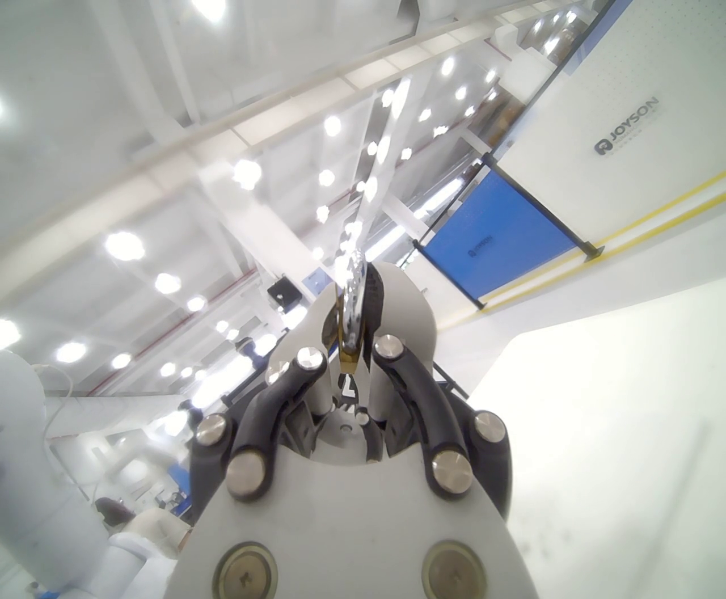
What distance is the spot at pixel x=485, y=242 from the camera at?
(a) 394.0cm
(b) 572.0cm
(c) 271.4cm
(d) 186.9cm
(c) 271.4cm
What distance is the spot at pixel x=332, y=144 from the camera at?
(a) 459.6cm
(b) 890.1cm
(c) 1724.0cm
(a) 459.6cm
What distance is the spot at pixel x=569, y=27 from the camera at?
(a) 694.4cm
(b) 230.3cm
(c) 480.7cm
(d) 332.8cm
(c) 480.7cm
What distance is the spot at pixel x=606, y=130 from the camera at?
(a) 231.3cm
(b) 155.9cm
(b) 155.9cm
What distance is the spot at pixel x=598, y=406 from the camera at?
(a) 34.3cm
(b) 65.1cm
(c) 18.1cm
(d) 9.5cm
(a) 34.3cm
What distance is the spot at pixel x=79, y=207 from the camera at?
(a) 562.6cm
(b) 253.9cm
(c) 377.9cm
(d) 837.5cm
(b) 253.9cm
